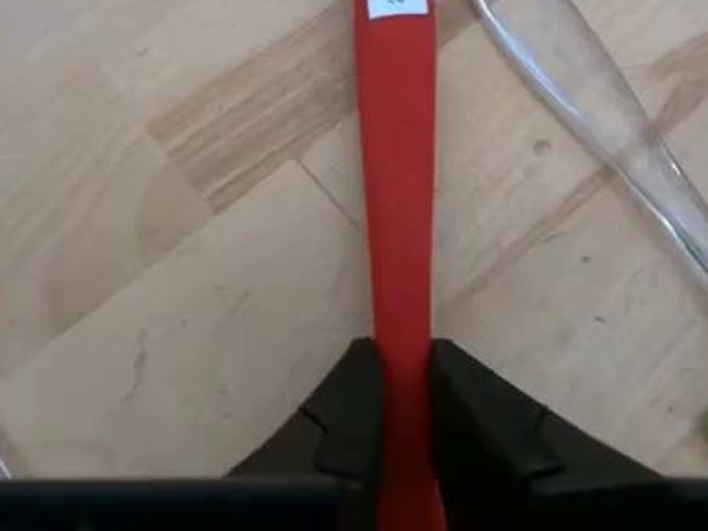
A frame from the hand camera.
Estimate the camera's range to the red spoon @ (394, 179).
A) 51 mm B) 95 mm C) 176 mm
B)
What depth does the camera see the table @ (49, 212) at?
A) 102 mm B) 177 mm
A)
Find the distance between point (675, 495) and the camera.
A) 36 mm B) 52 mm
A)
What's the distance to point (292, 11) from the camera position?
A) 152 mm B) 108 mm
B)
